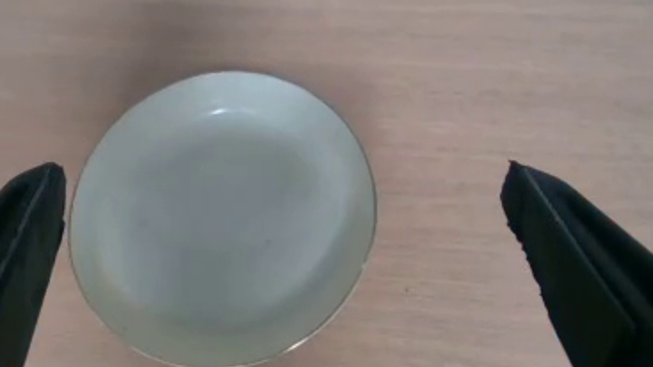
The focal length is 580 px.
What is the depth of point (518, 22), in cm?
31.7
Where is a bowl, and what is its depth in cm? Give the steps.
Position in the image: (225, 212)
Edge pixels: (121, 119), (325, 323)
Size in the image = √((325 − 121)² + (323 − 119)²) = 288 px
Real size ≈ 14.9 cm
Distance from the camera = focal length × real size ÷ size in the image = 580 × 14.9 ÷ 288 = 30.0 cm
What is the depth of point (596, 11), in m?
0.310
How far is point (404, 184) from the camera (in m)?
0.297
